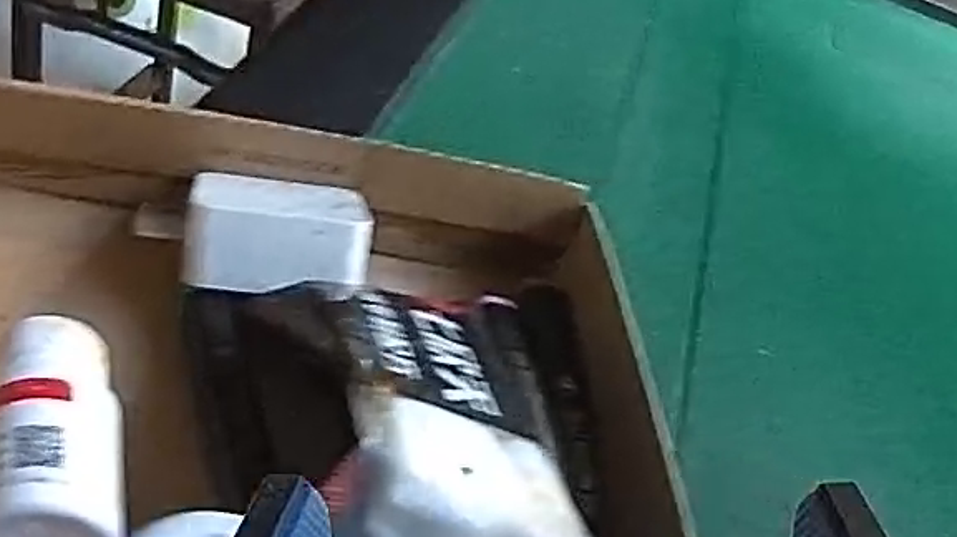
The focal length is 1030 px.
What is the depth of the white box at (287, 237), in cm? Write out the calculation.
Actual span ~ 5.1 cm
Endpoints: (183, 229), (371, 245)
Span in the image = sqrt((371 - 183)**2 + (245 - 229)**2) = 189 px
Depth = focal length * actual span / span in the image = 1030 * 5.1 / 189 = 27.8 cm
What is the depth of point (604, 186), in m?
0.409
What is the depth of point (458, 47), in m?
0.471
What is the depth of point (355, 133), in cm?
38.7
